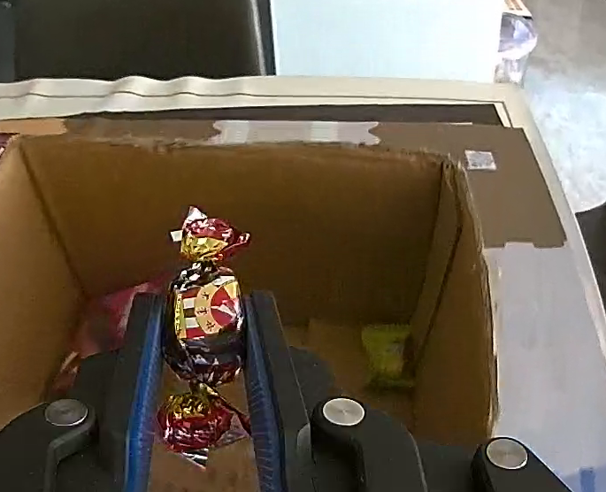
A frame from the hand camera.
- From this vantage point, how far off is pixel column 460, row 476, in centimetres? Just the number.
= 7.7
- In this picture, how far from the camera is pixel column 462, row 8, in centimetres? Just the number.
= 122.1
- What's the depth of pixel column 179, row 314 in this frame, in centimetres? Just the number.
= 11.0
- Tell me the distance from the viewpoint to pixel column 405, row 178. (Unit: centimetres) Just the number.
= 25.0
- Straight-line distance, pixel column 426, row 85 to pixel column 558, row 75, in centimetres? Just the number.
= 175.5
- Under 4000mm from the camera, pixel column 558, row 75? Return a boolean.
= True
